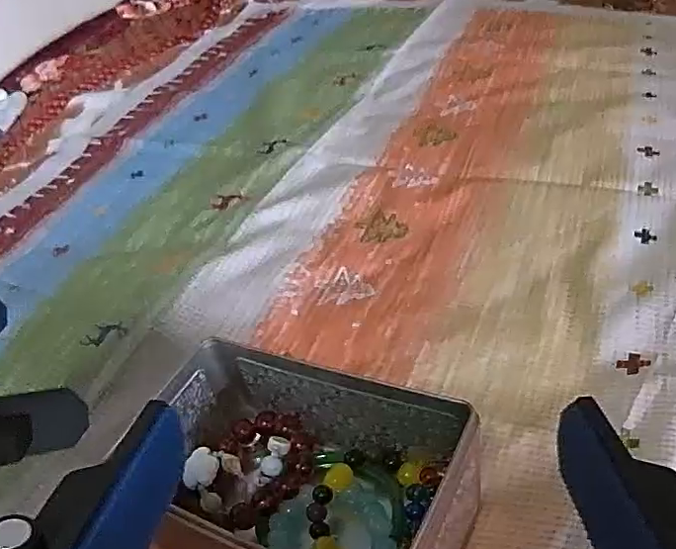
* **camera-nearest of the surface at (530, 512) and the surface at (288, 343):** The surface at (530, 512)
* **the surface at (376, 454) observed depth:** 290 millimeters
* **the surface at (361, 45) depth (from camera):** 729 millimeters
